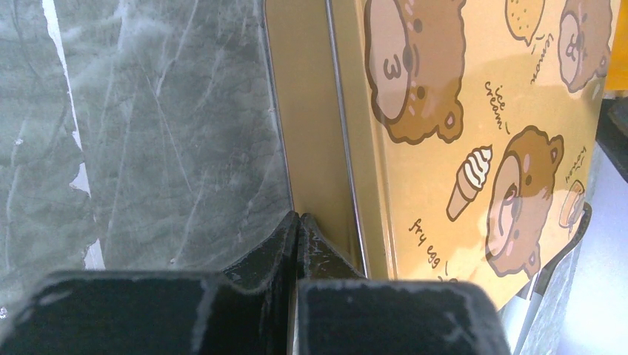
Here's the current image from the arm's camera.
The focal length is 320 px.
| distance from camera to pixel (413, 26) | 10.3 cm. |
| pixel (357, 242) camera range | 12.1 cm. |
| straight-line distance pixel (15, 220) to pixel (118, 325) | 10.6 cm. |
